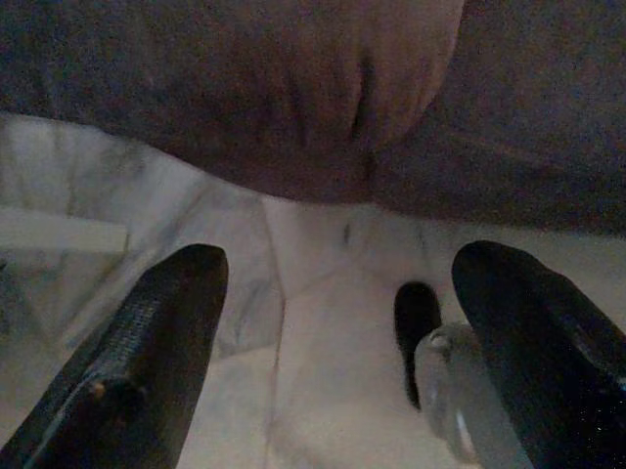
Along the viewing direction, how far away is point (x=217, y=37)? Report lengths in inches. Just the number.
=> 5.1
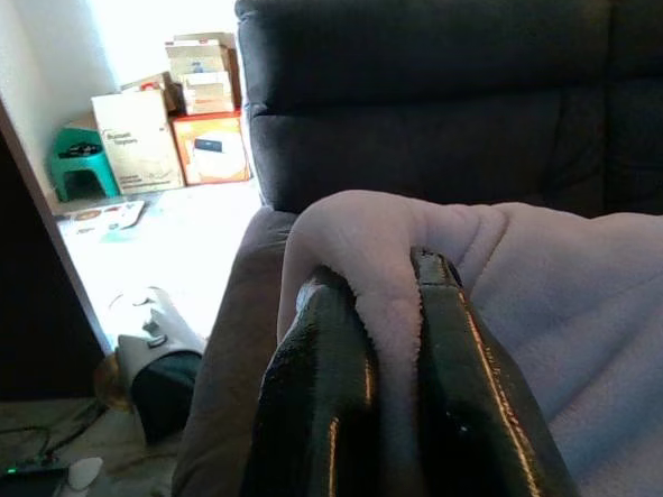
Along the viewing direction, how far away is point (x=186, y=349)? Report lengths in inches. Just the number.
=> 40.8
